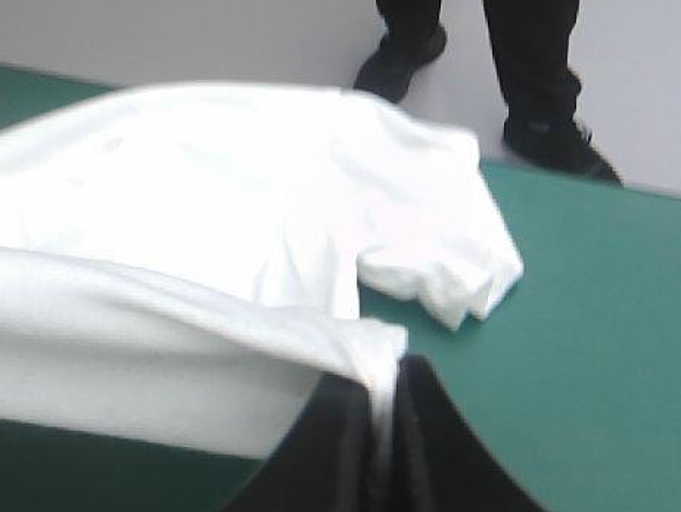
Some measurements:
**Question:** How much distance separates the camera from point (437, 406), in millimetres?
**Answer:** Roughly 100mm.

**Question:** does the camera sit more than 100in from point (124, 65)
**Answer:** no

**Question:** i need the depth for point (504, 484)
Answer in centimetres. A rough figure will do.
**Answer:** Point (504, 484) sits about 8cm away.

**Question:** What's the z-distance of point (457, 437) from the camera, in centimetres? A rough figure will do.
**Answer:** Around 9cm.

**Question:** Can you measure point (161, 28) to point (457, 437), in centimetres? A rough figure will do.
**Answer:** Roughly 154cm.

